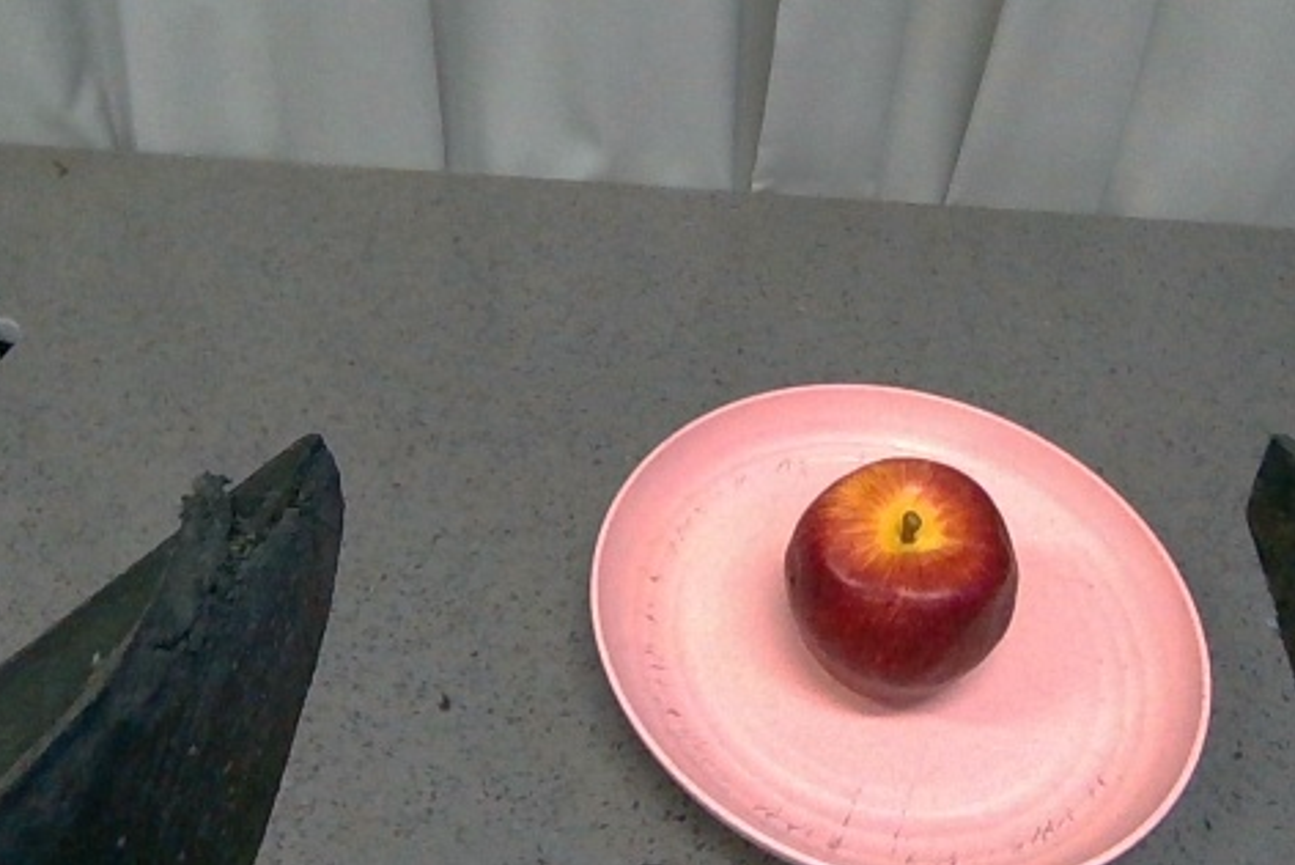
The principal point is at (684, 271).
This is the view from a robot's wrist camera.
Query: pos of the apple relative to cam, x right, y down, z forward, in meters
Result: (0.073, 0.095, 0.366)
